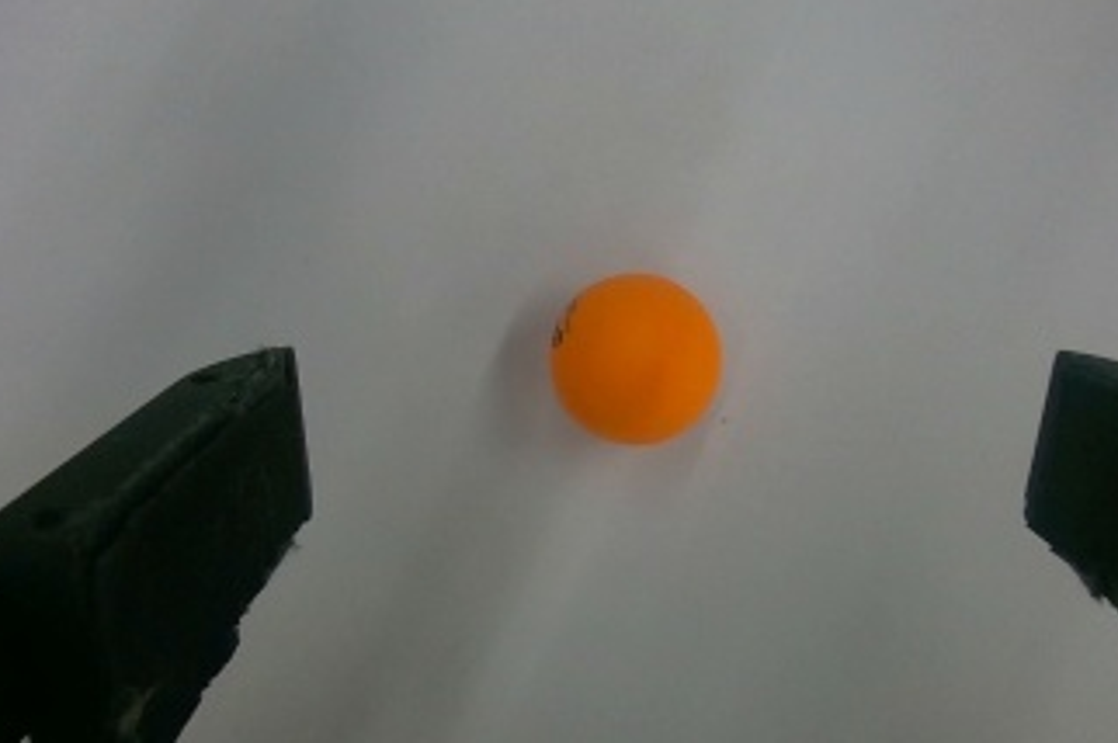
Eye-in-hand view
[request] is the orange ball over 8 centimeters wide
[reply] No
